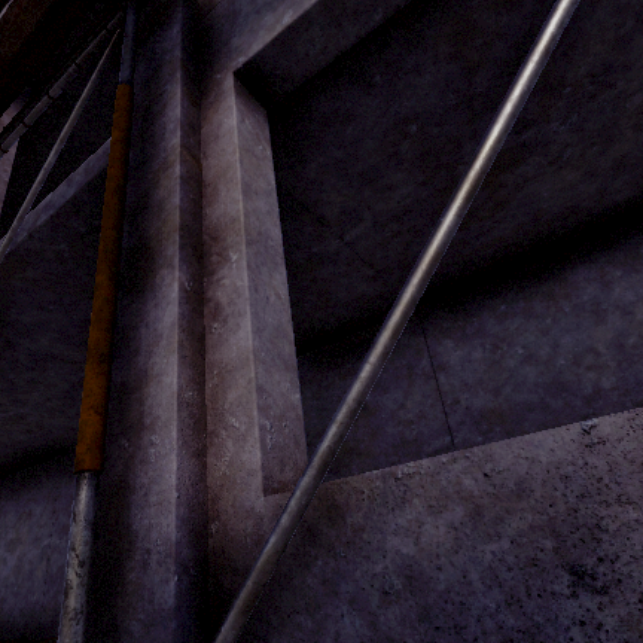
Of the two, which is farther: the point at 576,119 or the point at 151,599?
the point at 576,119

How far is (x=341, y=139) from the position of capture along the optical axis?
366 cm

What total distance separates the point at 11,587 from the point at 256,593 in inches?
429

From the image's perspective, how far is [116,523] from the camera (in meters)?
1.62

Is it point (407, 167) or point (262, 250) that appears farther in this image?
point (407, 167)

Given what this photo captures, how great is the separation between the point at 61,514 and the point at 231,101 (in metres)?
9.18

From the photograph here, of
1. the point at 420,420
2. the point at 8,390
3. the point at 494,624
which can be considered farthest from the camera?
the point at 8,390

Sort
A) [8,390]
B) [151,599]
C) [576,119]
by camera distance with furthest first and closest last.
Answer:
[8,390], [576,119], [151,599]

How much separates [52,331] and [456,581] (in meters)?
5.53

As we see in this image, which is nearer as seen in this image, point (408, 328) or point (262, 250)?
point (262, 250)

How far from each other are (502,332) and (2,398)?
7.00m

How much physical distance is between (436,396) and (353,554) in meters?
4.44

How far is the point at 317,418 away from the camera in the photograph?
249 inches

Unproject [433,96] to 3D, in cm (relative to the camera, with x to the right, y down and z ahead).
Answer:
(77, -158, 347)

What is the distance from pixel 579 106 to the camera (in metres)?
3.76

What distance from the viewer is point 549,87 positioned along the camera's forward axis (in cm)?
357

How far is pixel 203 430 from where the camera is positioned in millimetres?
1729

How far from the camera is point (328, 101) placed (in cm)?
337

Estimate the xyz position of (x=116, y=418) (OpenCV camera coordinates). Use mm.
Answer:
(-822, 391, 1829)

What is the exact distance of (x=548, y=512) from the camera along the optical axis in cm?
108

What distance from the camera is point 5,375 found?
6.18 meters

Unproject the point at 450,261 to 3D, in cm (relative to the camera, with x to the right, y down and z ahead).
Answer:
(136, -64, 529)

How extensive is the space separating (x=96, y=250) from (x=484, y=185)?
3.56 meters
